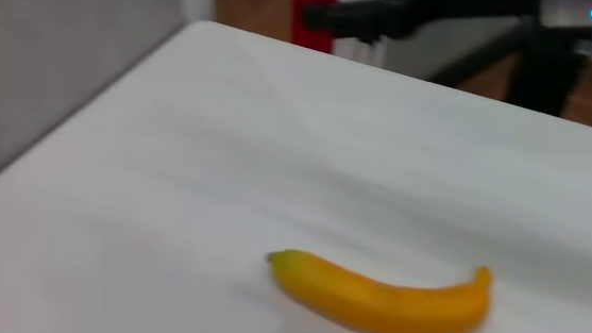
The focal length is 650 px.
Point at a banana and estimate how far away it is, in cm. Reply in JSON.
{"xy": [396, 314], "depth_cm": 49.7}
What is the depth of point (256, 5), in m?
2.150
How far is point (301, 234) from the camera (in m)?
0.593
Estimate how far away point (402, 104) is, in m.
0.741
